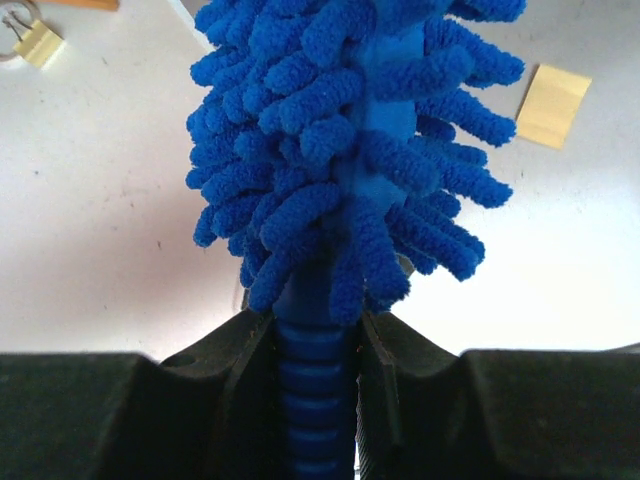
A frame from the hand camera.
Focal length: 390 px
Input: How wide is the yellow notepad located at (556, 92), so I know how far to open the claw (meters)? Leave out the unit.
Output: 0.051
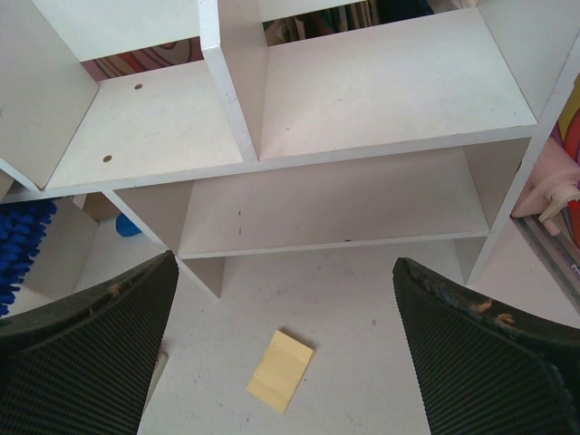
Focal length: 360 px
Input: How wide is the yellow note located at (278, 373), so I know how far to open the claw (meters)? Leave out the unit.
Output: 0.050
